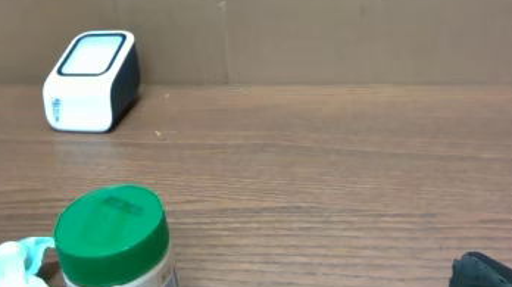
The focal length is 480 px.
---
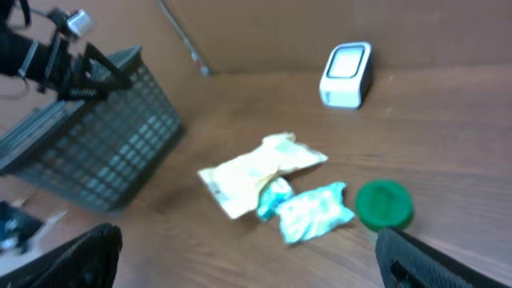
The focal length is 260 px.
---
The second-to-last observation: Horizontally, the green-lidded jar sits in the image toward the left.
